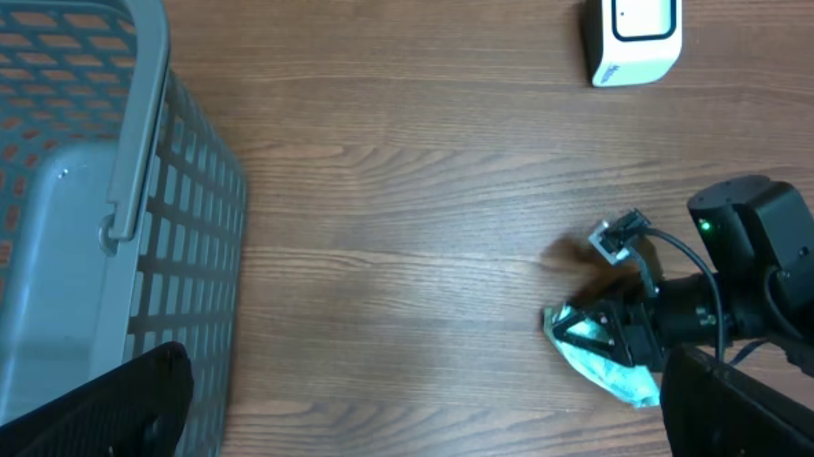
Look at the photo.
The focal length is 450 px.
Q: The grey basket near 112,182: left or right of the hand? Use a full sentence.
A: To bring the tool in line with the grey basket near 112,182, nudge it left.
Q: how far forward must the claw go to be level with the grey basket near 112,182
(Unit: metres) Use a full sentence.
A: Projected onto the approach axis, the distance from the fingertips to the grey basket near 112,182 comes to 0.135 m.
